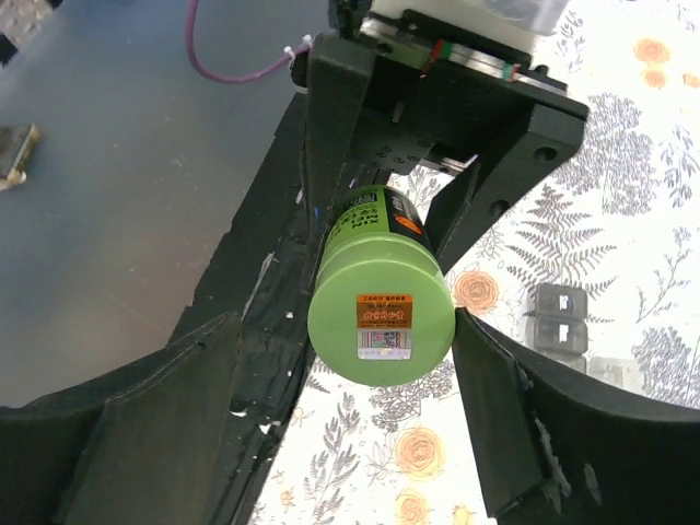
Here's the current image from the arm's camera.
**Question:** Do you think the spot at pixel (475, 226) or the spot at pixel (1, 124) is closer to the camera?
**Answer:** the spot at pixel (475, 226)

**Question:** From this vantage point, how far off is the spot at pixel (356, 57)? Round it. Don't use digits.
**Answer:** fourteen centimetres

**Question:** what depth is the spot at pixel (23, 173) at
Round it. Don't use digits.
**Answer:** forty-seven centimetres

